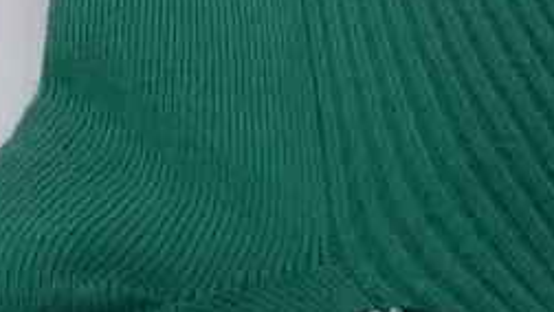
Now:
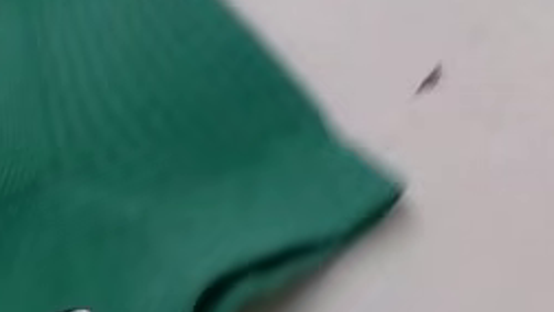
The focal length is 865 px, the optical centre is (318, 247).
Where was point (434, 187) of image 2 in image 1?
out of view
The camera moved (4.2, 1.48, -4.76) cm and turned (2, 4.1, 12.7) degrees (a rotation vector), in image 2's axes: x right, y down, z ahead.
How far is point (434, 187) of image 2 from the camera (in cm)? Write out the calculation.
In image 1: out of view, so can't triangulate
Depth by eye ~ 16.4 cm
